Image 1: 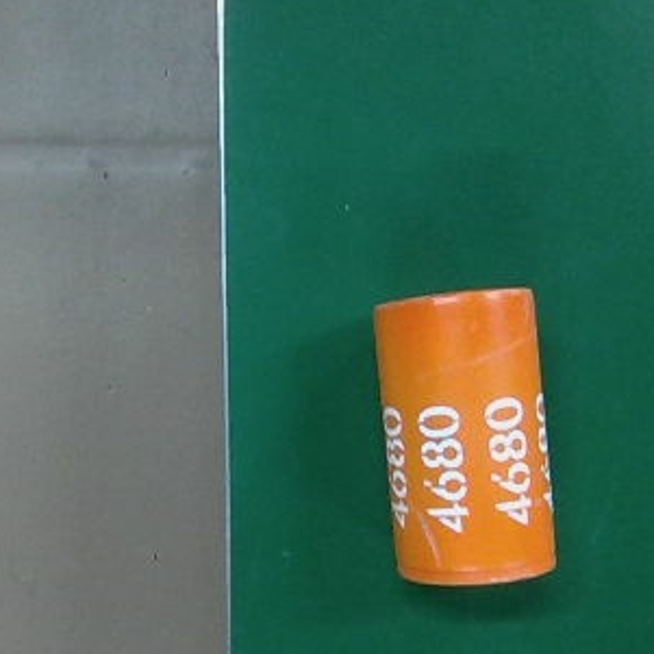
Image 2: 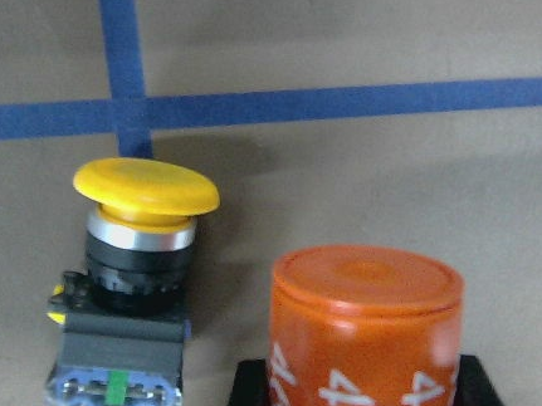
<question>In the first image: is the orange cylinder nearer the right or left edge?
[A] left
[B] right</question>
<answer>B</answer>
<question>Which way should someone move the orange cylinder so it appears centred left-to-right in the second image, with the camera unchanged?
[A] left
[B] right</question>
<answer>A</answer>
